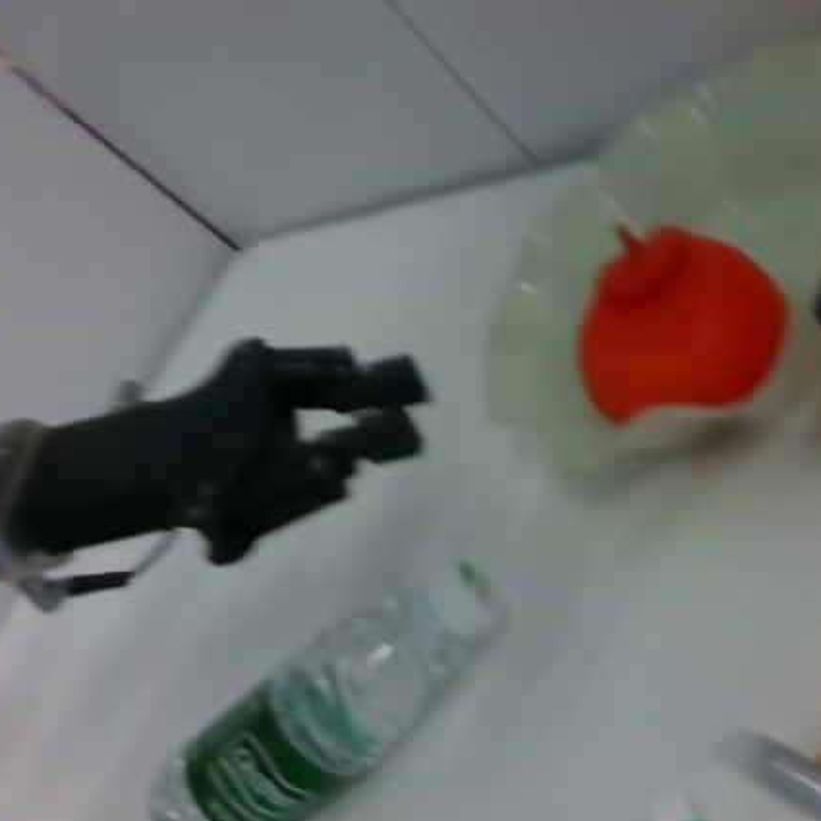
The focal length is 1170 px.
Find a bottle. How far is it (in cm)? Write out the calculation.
Pixel: (319, 725)
Endpoints: (286, 665), (372, 767)
Apparent span = √((372 − 286)² + (767 − 665)²) = 133 px
True span ≈ 5.7 cm
Depth = focal length × true span / apparent span = 1170 × 5.7 / 133 = 50.1 cm
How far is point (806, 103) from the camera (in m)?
0.52
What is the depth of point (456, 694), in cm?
50.9
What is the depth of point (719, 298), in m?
0.47
